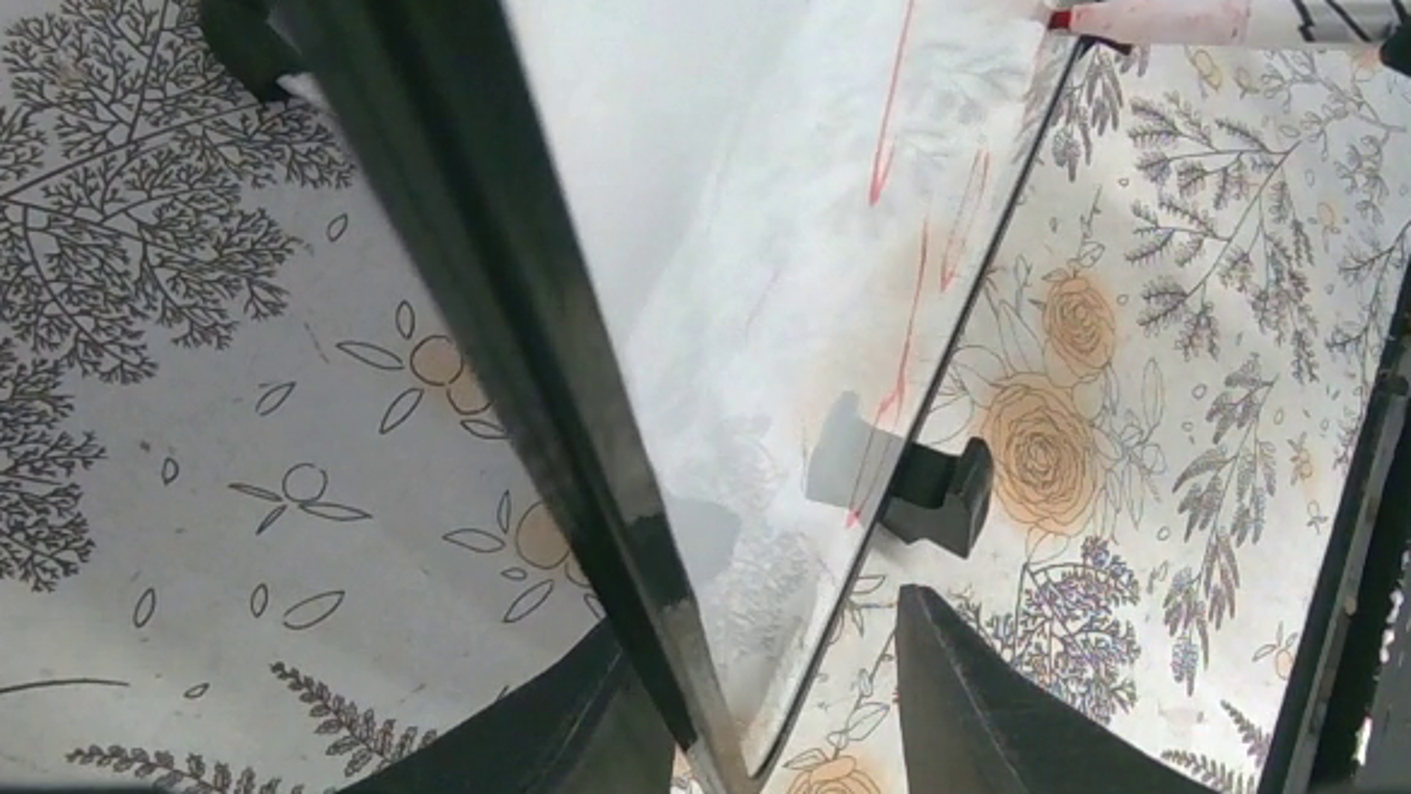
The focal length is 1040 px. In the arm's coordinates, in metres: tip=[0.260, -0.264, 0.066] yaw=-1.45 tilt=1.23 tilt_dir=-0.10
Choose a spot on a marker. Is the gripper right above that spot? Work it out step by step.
Marker: pixel (1281, 15)
Where the gripper would land: (643, 644)
Offset right in the image ≈ 0.065 m
Offset up in the image ≈ 0.096 m
Image right, in the arm's axes = (cos(yaw), sin(yaw)) = (cos(-1.45), sin(-1.45)) = (0.121, -0.993)
Image up, in the arm's axes = (-sin(yaw), cos(yaw)) = (0.993, 0.121)
Move = offset right × image right + offset up × image up = 0.065 × (0.121, -0.993) + 0.096 × (0.993, 0.121) = (0.103, -0.053) m
Goal = tip + move = (0.260, -0.264) + (0.103, -0.053) = (0.363, -0.317) m
Length of the move = √(0.103² + (-0.053)²) = 0.116 m
Lined up (within 0.02 m)? 0.116 ≥ 0.02, so no
